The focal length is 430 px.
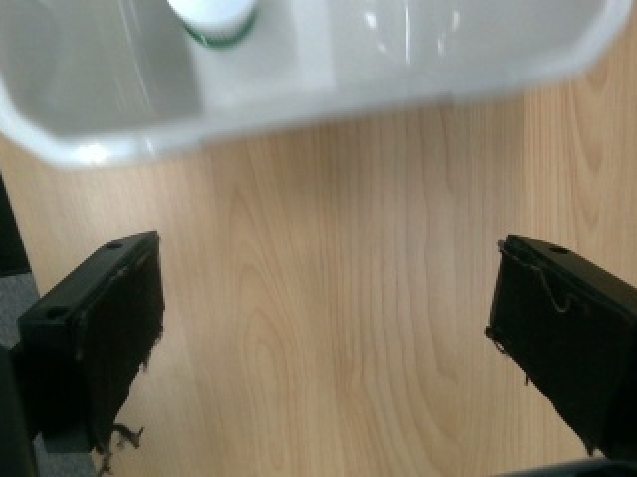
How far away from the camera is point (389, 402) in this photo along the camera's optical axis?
1.008 ft

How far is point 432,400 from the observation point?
0.313 m

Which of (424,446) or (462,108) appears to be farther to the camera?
(424,446)

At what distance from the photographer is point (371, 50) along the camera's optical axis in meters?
0.241

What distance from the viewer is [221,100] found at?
23.5 centimetres

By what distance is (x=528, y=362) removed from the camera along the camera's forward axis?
9.2cm

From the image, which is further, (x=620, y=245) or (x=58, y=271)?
(x=620, y=245)

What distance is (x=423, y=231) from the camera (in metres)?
0.276

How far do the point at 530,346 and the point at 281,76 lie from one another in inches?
7.63

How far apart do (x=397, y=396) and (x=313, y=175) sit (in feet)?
0.546

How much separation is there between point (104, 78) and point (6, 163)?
7.2 cm

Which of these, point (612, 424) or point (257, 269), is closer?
point (612, 424)

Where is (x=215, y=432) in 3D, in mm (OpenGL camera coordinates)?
(-70, -132, -290)

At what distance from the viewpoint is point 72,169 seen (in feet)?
0.755

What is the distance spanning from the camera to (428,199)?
271mm

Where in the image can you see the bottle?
(212,16)

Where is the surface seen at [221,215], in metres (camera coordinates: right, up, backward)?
(-0.057, 0.014, -0.252)

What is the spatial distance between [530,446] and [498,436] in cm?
2.9
